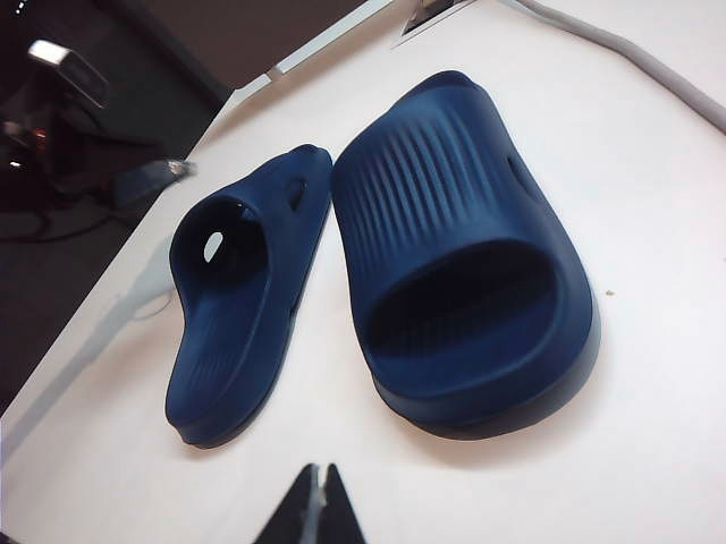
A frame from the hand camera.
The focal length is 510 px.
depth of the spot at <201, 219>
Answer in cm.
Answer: 41.1
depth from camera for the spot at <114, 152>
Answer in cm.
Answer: 41.0
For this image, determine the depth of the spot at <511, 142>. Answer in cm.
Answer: 29.9
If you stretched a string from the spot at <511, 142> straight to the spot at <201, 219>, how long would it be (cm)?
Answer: 24.5
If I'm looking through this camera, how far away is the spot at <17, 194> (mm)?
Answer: 416
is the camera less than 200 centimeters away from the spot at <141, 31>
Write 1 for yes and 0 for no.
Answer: 0
